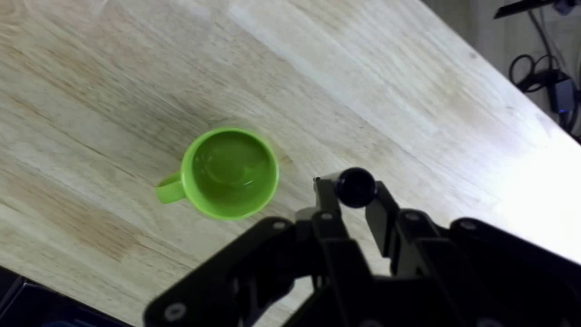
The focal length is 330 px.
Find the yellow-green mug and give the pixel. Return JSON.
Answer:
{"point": [230, 175]}
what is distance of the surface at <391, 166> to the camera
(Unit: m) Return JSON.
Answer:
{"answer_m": 0.416}
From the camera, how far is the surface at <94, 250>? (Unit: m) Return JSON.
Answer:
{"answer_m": 0.396}
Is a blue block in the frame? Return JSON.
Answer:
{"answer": false}
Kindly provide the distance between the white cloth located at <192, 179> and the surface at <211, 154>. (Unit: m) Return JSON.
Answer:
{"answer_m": null}
